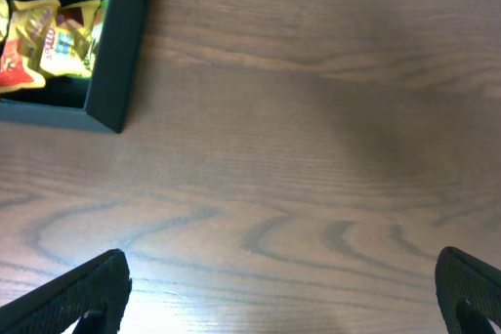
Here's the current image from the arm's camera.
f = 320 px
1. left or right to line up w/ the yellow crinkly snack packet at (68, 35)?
left
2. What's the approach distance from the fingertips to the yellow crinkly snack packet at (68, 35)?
11.9 in
